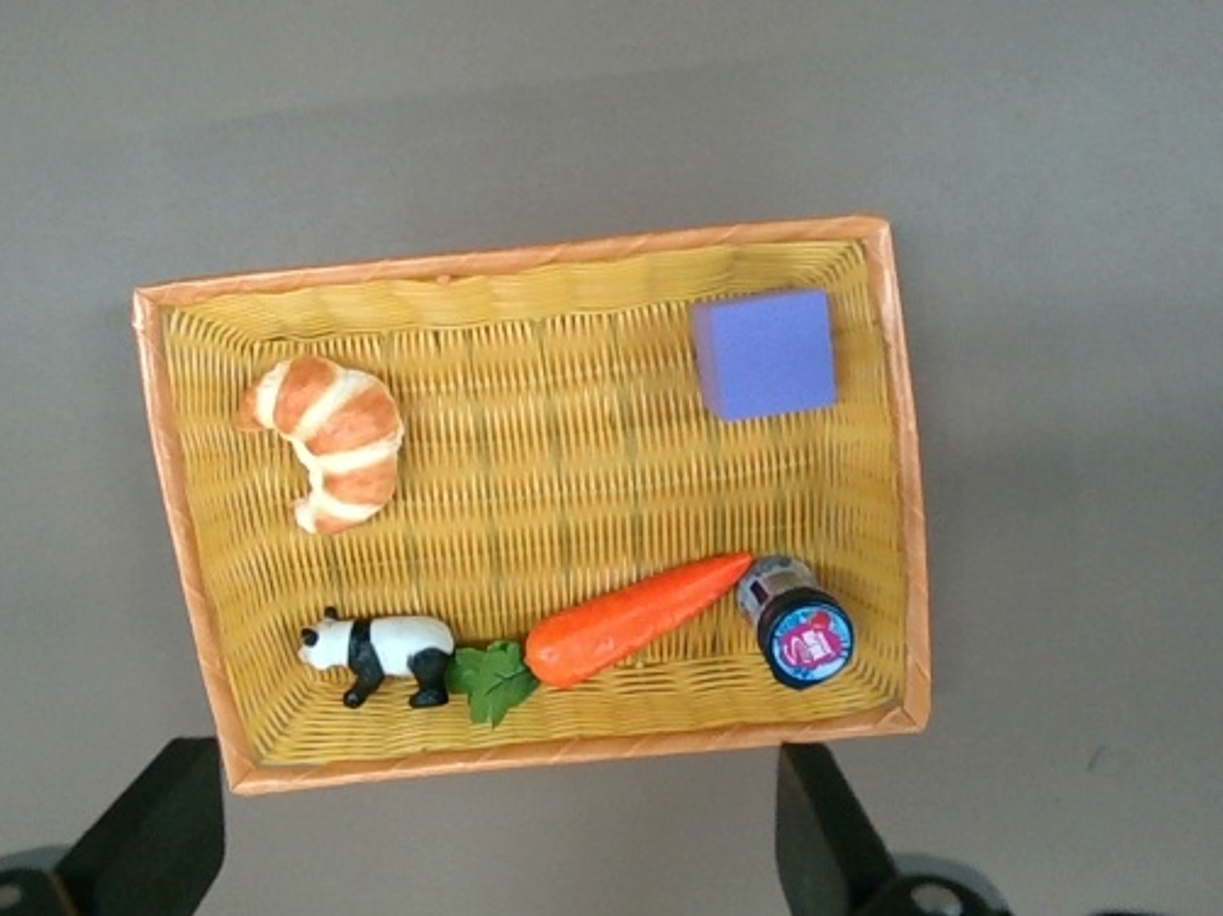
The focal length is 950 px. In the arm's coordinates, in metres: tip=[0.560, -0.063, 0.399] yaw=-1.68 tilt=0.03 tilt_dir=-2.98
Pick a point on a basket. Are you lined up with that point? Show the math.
Basket: pixel (568, 468)
Spot straight below the gripper: (536, 470)
Gap right in the picture ≈ 0.019 m
Gap up in the picture ≈ 0.000 m
Picture right, in the arm's axes = (cos(yaw), sin(yaw)) = (cos(-1.68), sin(-1.68)) = (-0.109, -0.994)
Picture up, in the arm's axes = (-sin(yaw), cos(yaw)) = (0.994, -0.109)
Move = gap right × picture right + gap up × picture up = 0.019 × (-0.109, -0.994) + 0.000 × (0.994, -0.109) = (-0.002, -0.019) m
Target = tip + move = (0.560, -0.063) + (-0.002, -0.019) = (0.558, -0.082) m
Distance to move = √((-0.002)² + (-0.019)²) = 0.019 m
Lined up (within 0.02 m)? 0.019 < 0.02, so yes
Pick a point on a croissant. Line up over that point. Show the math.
Croissant: pixel (337, 412)
Spot straight below the gripper: (536, 470)
Gap right in the picture ≈ -0.106 m
Gap up in the picture ≈ 0.040 m
Picture right, in the arm's axes = (cos(yaw), sin(yaw)) = (cos(-1.68), sin(-1.68)) = (-0.109, -0.994)
Picture up, in the arm's axes = (-sin(yaw), cos(yaw)) = (0.994, -0.109)
Move = gap right × picture right + gap up × picture up = -0.106 × (-0.109, -0.994) + 0.040 × (0.994, -0.109) = (0.051, 0.101) m
Target = tip + move = (0.560, -0.063) + (0.051, 0.101) = (0.611, 0.038) m
Distance to move = √(0.051² + 0.101²) = 0.113 m
Lined up before the move (within 0.02 m)? 0.113 ≥ 0.02, so no
